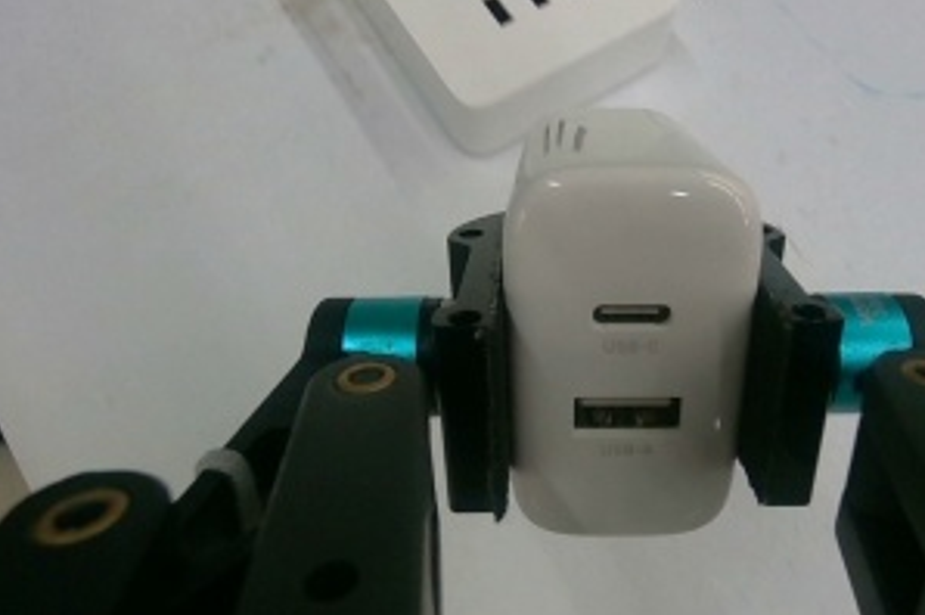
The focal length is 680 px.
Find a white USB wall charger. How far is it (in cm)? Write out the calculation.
Position in the image: (628, 346)
Endpoints: (510, 323), (749, 323)
Size in pixels = 749 - 510 = 239 px
True size: about 3.2 cm
Depth = focal length * true size / size in pixels = 680 * 3.2 / 239 = 9.1 cm
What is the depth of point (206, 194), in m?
0.221
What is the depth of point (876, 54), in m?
0.259
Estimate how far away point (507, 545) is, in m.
0.197
